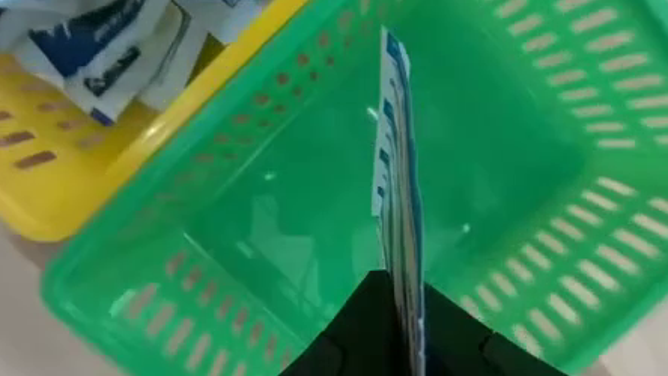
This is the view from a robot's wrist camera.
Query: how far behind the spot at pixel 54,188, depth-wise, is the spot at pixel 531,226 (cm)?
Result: Roughly 5.2 centimeters
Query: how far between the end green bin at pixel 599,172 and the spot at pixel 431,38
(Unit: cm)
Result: Roughly 7.4 centimeters
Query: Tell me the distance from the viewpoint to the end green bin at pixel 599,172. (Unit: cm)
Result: Roughly 16.5 centimeters
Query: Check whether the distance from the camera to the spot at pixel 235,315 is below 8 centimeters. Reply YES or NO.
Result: NO
